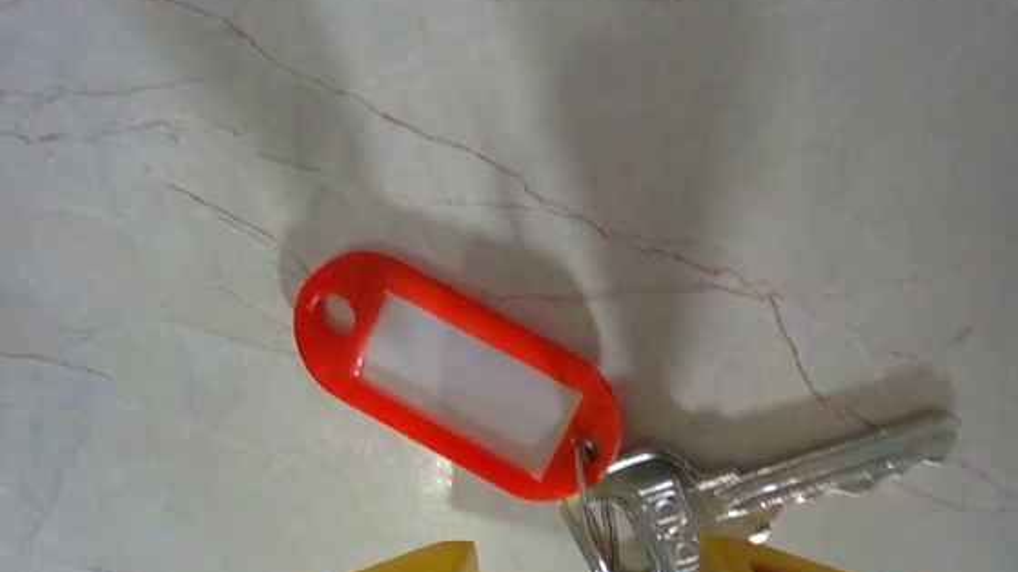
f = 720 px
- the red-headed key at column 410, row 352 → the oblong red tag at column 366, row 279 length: 1.2 centimeters.
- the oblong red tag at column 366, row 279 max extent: 4.9 centimeters.
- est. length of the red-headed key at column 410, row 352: 4.9 centimeters.
